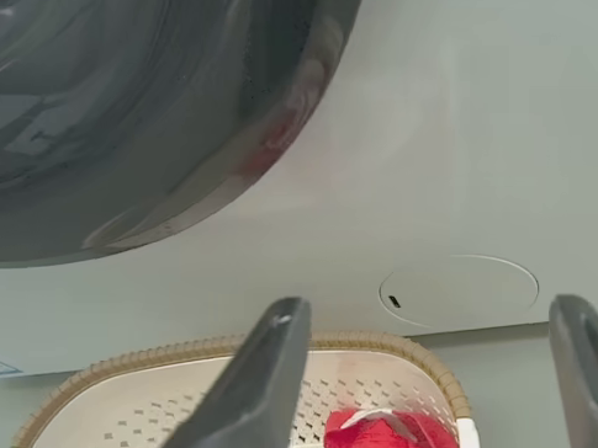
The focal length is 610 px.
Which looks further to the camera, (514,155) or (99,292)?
(99,292)

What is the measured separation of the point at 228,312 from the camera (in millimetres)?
464

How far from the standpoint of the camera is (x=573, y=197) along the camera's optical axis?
333mm

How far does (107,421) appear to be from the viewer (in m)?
0.429

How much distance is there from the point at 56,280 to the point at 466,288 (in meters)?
0.278

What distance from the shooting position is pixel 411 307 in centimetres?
43.3

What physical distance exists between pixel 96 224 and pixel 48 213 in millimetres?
22

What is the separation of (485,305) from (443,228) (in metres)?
0.091

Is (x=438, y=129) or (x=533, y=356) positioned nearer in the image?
(x=438, y=129)

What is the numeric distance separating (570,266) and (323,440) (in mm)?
201

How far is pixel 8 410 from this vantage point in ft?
2.017

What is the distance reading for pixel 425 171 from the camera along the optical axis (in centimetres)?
33.6

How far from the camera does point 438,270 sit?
39.9cm

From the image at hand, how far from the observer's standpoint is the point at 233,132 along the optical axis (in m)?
0.305

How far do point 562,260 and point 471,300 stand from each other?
0.245ft

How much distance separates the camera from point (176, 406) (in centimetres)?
43.2

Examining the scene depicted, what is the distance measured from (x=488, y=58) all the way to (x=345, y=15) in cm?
6.8

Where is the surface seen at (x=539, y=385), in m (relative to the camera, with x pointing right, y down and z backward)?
(0.178, 0.121, -0.426)

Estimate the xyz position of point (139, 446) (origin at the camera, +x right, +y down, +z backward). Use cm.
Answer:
(-10.7, 15.4, -44.3)

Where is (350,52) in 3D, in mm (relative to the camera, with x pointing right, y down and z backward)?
(25, -77, -289)

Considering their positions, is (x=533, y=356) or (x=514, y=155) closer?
(x=514, y=155)
